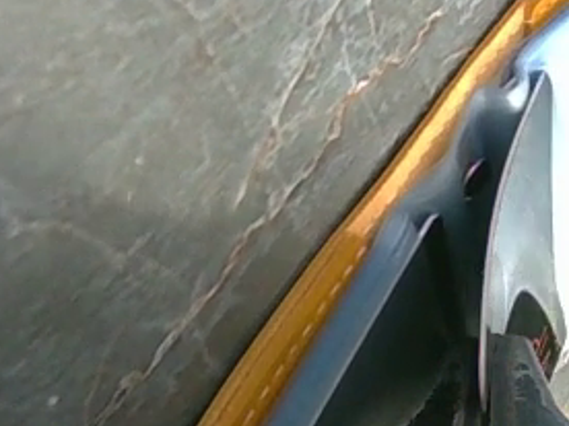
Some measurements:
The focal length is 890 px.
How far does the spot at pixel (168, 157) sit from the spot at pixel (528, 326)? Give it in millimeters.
Approx. 93 mm

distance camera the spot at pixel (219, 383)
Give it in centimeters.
Approx. 10.4 cm

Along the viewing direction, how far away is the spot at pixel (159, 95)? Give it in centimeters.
Approx. 8.1 cm

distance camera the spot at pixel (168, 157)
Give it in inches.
Approx. 3.3 in

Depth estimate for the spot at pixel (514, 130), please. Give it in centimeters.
Approx. 13.5 cm

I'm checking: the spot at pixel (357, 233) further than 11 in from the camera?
Nope

